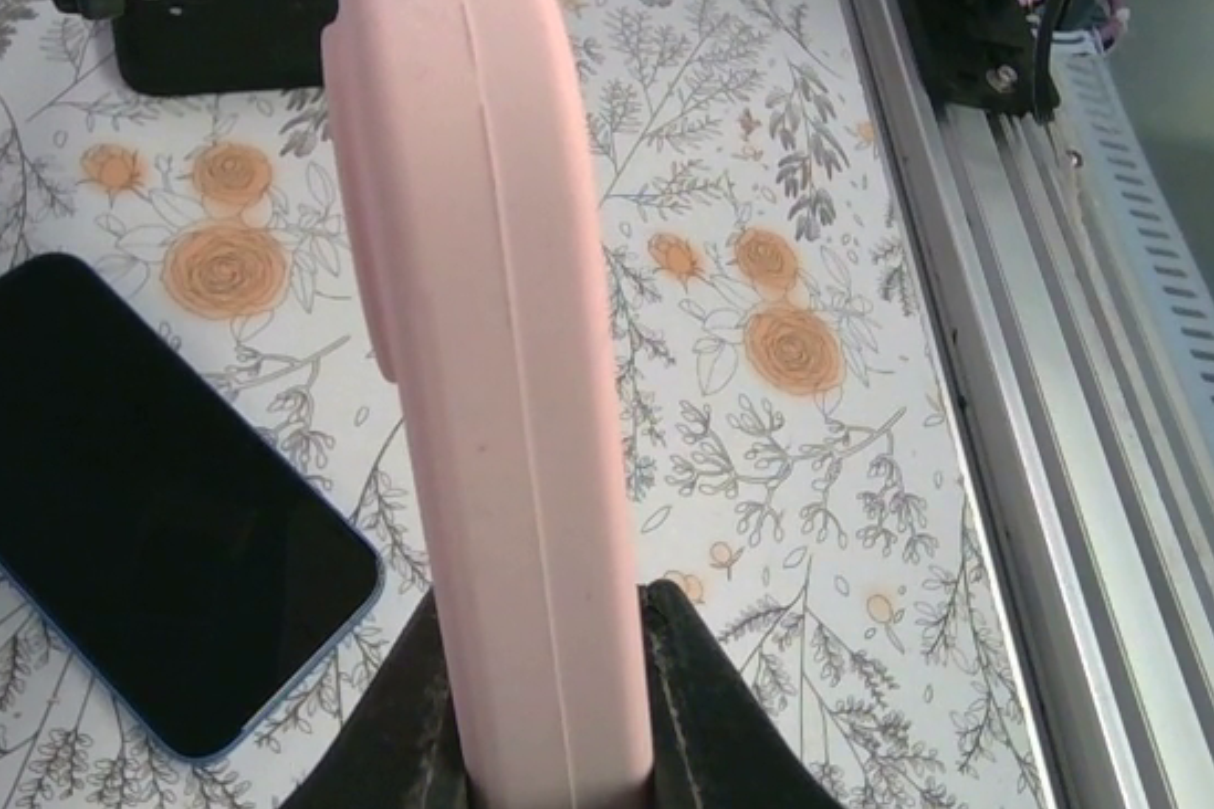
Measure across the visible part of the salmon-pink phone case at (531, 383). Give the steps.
Physical size ≈ 1.3 cm
Edge pixels: (402, 403), (612, 372)
Apparent size = √((612 − 402)² + (403 − 372)²) = 212 px
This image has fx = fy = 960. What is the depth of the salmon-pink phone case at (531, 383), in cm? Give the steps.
Depth = focal length × physical size ÷ apparent size = 960 × 1.3 ÷ 212 = 5.9 cm
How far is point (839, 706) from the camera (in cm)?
28.6
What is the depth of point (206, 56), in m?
0.360
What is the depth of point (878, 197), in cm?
41.6
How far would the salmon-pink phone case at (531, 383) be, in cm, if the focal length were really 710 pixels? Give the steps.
Depth = focal length × physical size ÷ apparent size = 710 × 1.3 ÷ 212 = 4.4 cm
